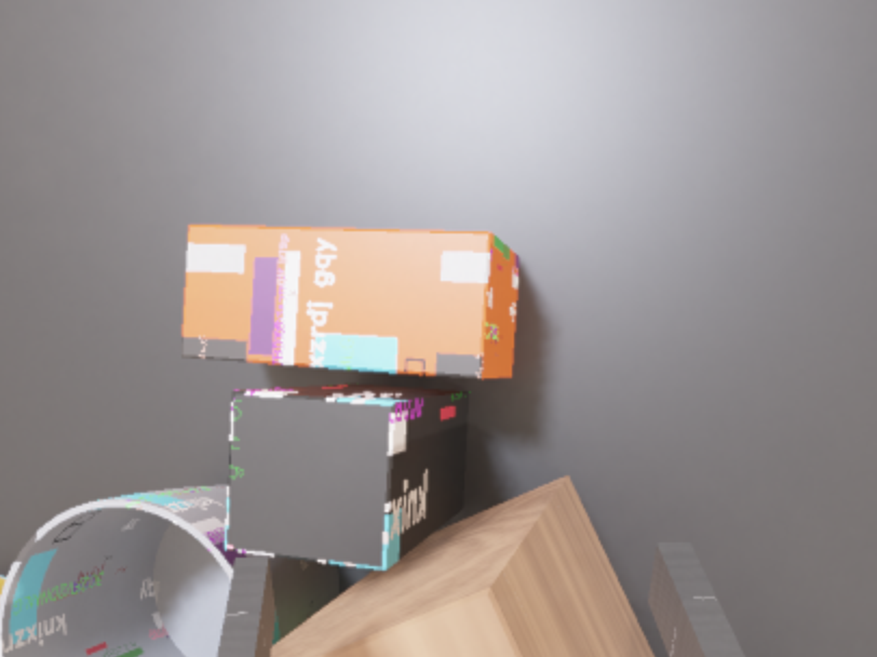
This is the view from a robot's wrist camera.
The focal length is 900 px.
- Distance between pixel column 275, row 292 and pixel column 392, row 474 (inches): 2.9
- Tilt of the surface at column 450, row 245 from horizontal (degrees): 1
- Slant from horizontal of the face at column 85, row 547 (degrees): 86
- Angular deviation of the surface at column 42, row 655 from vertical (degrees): 3
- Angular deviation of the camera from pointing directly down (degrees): 13
